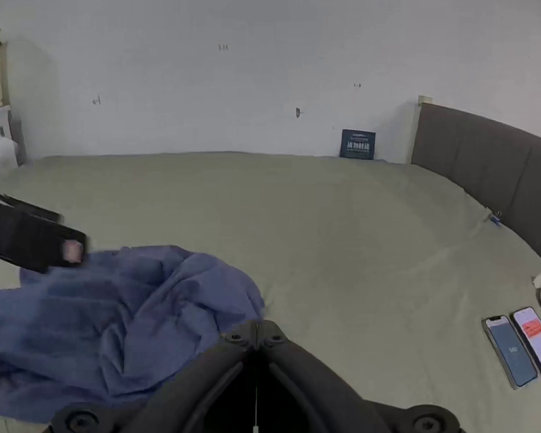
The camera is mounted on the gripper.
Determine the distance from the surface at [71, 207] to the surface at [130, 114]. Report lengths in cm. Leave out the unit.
66.0
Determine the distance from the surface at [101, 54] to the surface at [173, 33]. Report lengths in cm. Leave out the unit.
37.6
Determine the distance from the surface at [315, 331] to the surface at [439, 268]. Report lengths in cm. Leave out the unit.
29.4
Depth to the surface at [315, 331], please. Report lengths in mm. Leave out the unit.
314
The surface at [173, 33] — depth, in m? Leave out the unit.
0.846
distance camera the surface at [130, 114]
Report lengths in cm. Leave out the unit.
100.1
